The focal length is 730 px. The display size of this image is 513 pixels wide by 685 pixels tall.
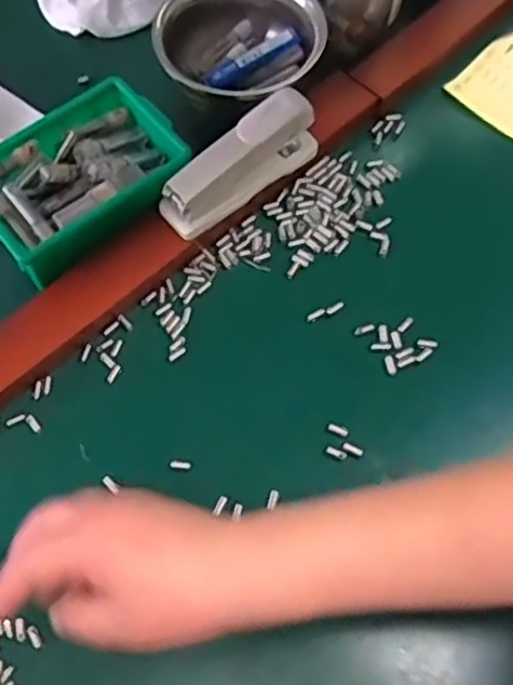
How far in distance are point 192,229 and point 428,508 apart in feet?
0.85

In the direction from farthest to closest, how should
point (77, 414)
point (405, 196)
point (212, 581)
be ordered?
1. point (405, 196)
2. point (77, 414)
3. point (212, 581)

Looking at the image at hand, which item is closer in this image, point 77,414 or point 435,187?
point 77,414

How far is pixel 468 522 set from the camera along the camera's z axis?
32.0 centimetres

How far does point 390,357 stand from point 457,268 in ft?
0.28

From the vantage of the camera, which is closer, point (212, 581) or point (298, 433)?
point (212, 581)

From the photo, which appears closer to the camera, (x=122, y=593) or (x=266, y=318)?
(x=122, y=593)

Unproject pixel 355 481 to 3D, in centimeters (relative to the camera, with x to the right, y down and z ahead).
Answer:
(6.2, 8.7, 46.5)

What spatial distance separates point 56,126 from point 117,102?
0.177ft

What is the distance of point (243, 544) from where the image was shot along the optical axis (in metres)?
0.33

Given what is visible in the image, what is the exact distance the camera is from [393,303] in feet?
1.69

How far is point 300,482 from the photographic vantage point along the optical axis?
46.2 cm

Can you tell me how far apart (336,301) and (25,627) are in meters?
0.29

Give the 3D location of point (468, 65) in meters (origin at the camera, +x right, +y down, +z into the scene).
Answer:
(0.172, -0.227, 0.610)

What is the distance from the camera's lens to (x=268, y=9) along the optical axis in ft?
1.90

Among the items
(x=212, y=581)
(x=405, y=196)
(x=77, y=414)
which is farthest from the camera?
(x=405, y=196)

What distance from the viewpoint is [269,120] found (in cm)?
49.4

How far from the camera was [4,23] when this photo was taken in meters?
0.87

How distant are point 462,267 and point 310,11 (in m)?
0.23

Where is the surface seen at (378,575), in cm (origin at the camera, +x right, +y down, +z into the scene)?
(5.2, 10.0, 32.1)

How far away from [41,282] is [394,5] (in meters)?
0.36

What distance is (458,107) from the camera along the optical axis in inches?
23.48

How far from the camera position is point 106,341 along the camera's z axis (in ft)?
1.62
